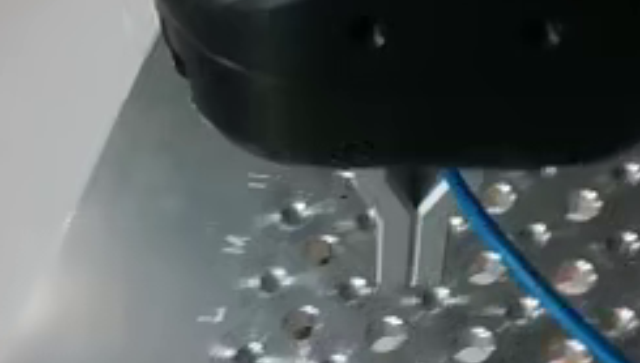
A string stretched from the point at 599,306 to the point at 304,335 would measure 6.7 cm.
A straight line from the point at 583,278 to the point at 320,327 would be 6.2 cm long.
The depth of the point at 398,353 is 17.6 cm.
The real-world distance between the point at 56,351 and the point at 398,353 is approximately 8.3 cm.
